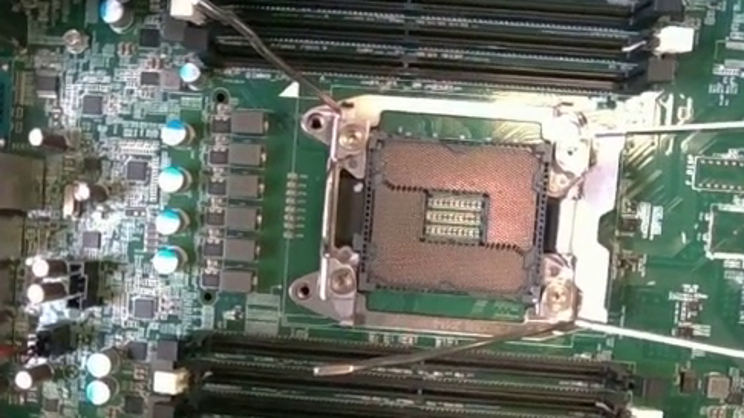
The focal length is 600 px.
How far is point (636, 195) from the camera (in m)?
0.20
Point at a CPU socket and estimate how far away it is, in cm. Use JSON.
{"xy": [487, 219], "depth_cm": 19.9}
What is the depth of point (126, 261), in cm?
20.5
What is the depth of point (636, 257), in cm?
19.9
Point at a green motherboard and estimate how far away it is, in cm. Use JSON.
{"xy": [701, 227], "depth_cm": 19.8}
